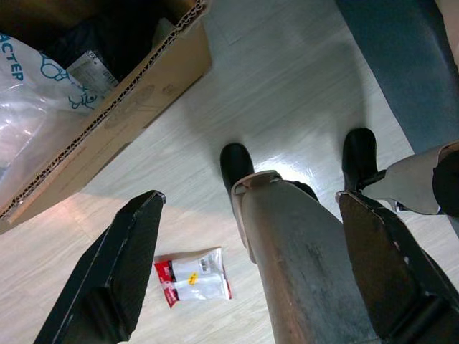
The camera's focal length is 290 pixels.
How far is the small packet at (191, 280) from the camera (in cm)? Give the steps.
Actual span ≈ 14.8 cm
Edges: (163, 287), (224, 273)
Apparent span = √((224 - 163)² + (287 - 273)²) = 63 px
Distance from the camera = focal length × actual span / apparent span = 290 × 14.8 / 63 = 68.1 cm
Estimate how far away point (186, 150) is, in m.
0.619
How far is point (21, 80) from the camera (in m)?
0.259
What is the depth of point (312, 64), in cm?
60.3
